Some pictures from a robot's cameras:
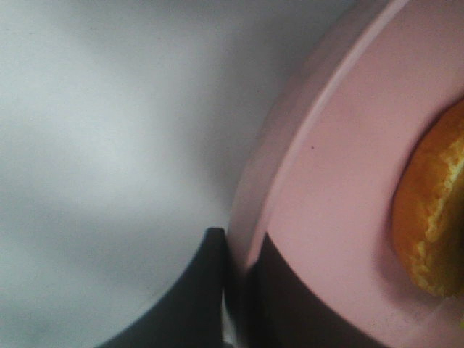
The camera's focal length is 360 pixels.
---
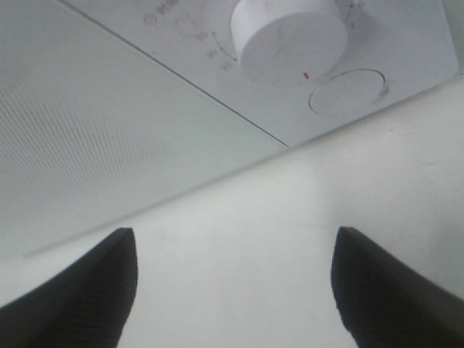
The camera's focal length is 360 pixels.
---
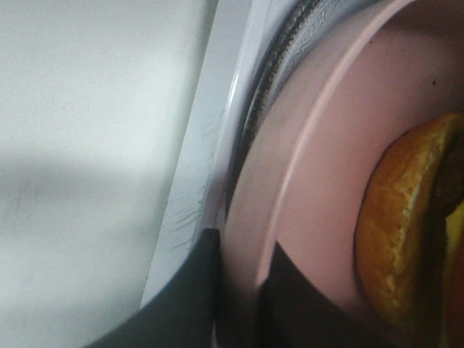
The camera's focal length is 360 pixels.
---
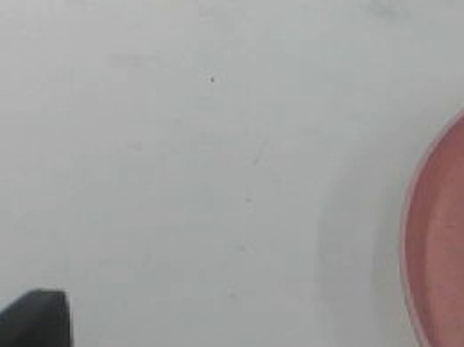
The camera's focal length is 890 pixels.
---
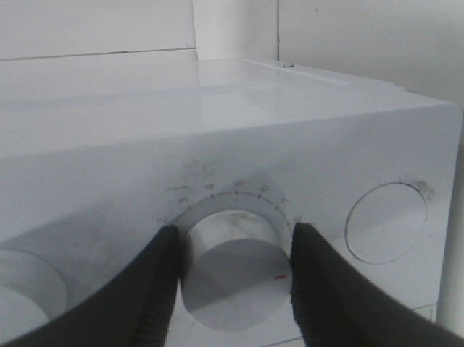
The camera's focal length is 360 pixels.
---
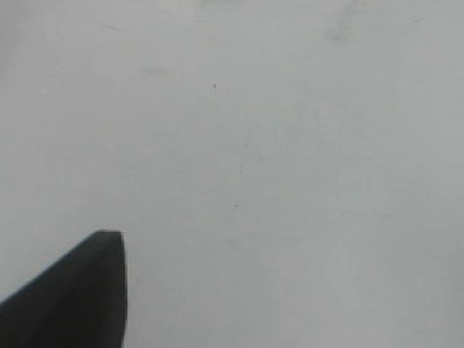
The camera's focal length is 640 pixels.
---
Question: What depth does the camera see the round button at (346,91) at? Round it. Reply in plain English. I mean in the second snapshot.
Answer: Looks like 17 cm.

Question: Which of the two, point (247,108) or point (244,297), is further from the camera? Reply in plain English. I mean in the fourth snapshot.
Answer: Point (247,108), it's more distant.

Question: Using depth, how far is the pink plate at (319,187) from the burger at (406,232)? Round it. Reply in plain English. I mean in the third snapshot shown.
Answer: Looks like 4 cm.

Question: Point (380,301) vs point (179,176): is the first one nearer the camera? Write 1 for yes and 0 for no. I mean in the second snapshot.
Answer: 1

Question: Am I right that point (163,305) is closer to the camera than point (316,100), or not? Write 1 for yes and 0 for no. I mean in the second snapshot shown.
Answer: 0

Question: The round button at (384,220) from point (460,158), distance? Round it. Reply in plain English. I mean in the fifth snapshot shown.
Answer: About 5 cm.

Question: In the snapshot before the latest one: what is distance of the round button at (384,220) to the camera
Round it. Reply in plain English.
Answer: The camera is 14 cm from the round button at (384,220).

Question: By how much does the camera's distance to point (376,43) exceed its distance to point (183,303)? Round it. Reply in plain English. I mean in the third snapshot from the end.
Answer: 8 cm, approximately.

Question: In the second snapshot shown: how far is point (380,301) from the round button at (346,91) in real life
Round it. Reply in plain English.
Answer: Just about 11 cm.

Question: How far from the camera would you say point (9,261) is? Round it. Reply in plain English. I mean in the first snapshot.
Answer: About 17 cm.

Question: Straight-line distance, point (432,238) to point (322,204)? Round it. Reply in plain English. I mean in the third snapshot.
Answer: My estimate is 5 cm.

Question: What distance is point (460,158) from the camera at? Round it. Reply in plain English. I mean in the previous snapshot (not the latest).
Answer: Point (460,158) sits about 15 cm away.

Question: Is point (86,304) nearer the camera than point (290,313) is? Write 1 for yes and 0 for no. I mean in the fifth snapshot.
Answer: 1

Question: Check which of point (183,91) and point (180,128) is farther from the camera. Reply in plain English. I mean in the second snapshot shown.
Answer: Point (180,128) is farther.

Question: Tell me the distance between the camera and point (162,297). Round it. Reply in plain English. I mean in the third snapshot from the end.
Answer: It's 40 cm away.

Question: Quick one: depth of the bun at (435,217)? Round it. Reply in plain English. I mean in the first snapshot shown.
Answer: The camera is 13 cm from the bun at (435,217).

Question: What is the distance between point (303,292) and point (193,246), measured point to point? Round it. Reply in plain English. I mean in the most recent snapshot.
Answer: 7 cm or so.

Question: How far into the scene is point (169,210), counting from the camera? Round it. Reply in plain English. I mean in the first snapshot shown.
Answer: The camera is 20 cm from point (169,210).

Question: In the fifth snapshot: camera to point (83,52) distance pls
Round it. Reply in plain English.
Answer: About 75 cm.

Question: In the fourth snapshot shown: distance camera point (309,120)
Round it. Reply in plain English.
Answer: 44 cm from the camera.

